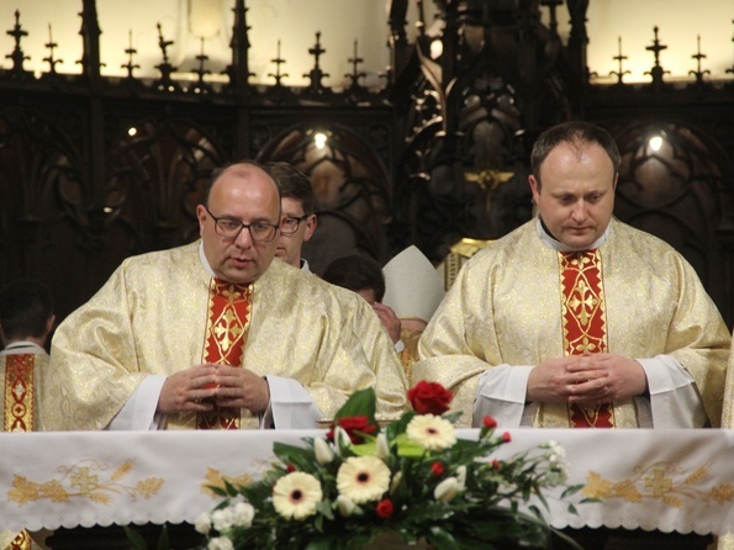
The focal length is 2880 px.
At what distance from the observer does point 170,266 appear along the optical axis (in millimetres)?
9084

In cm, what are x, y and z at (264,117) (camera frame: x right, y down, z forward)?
(-63, -96, 1763)

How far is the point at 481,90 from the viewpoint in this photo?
17.0 metres

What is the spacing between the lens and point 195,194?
17.4 m

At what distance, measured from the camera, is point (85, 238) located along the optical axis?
16.6 m

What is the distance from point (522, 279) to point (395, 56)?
875 centimetres

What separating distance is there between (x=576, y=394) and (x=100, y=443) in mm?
1592

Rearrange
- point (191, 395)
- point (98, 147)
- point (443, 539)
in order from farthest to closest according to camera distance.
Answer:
point (98, 147), point (191, 395), point (443, 539)

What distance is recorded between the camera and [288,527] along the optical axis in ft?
18.1

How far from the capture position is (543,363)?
8330mm

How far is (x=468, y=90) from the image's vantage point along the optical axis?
16.9m

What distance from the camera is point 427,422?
5.43 metres

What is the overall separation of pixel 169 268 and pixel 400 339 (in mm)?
3179

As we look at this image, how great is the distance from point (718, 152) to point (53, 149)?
13.0 feet

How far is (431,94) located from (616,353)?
27.9ft

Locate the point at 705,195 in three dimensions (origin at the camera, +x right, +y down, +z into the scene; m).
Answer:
(2.07, -0.49, 17.60)

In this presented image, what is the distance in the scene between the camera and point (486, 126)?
17252mm

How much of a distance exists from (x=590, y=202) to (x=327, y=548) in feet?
11.1

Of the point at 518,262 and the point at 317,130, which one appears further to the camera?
the point at 317,130

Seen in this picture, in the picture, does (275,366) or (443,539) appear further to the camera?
(275,366)

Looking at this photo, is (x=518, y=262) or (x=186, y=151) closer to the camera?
(x=518, y=262)

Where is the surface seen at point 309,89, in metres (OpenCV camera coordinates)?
(-0.36, -1.15, 17.80)

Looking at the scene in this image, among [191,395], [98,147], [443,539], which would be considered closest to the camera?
[443,539]
